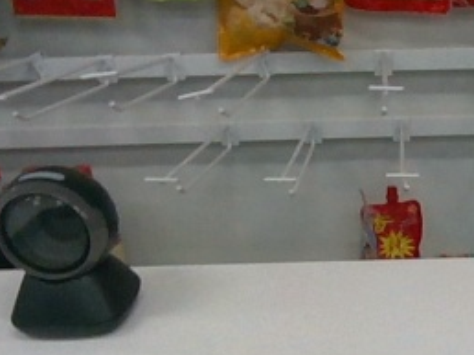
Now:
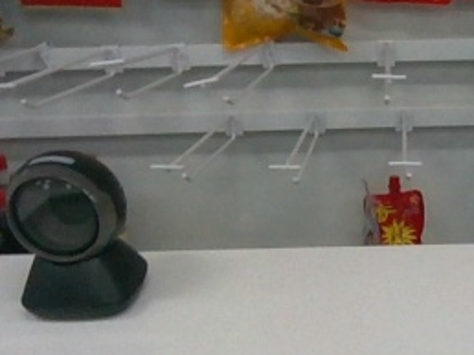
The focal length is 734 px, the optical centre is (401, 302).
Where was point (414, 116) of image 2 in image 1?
[411, 126]
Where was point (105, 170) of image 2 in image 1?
[96, 186]
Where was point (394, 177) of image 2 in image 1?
[391, 188]
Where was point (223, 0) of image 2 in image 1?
[218, 10]
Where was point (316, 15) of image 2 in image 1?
[313, 24]
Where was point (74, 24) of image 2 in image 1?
[68, 34]
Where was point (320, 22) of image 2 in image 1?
[317, 32]
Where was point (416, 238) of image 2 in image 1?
[414, 248]
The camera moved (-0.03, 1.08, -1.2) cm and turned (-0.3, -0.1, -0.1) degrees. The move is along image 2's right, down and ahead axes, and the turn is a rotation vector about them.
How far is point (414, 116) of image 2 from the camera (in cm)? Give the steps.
Match in image 1: (411, 126)
Lens distortion: small
Without the rotation = (411, 126) rotated by (0.3, 0.1, 0.1) degrees = (413, 122)
Disparity in y = 122 - 116 = 6 px, too small to triangulate
Depth ~ 111.4 cm
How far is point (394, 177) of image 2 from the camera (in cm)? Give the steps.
Match in image 1: (391, 188)
Lens distortion: small
Without the rotation = (391, 188) rotated by (0.3, 0.1, 0.1) degrees = (392, 184)
Disparity in y = 184 - 177 = 7 px, too small to triangulate
Depth ~ 114.4 cm
